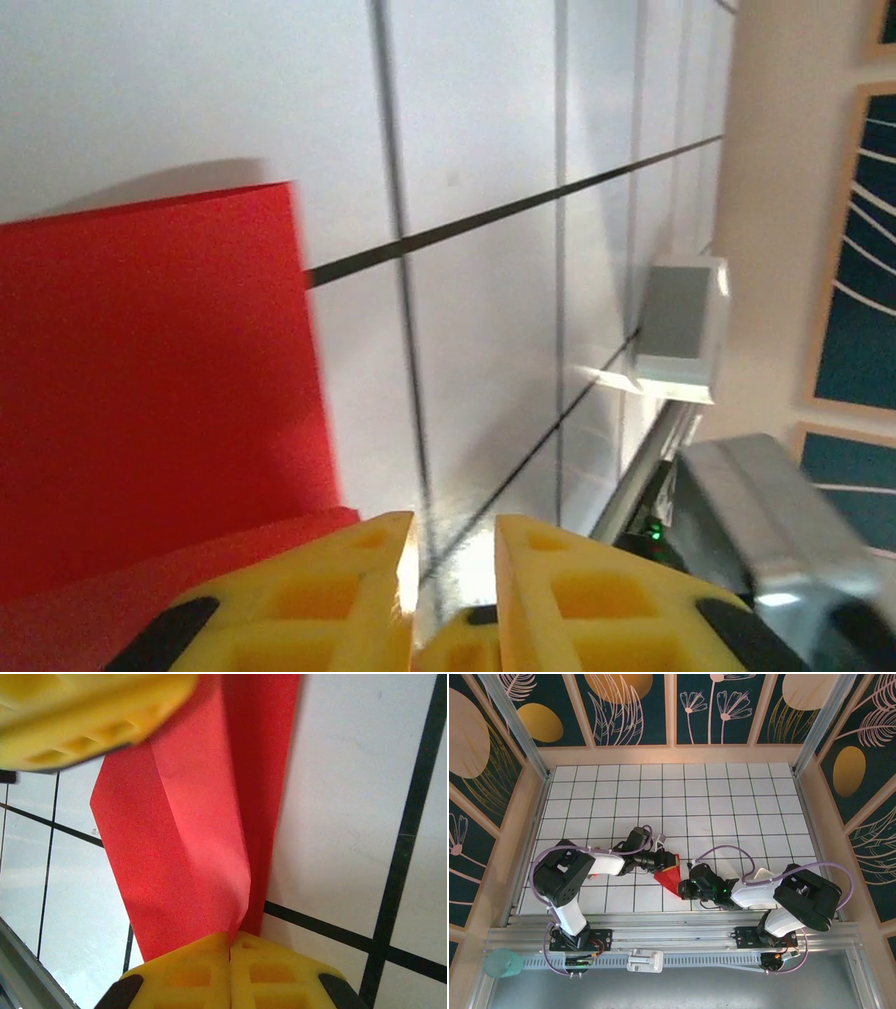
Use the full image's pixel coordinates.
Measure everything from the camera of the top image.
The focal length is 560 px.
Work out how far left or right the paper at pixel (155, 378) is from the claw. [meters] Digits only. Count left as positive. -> 0.046
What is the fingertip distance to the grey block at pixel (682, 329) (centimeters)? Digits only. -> 27.6
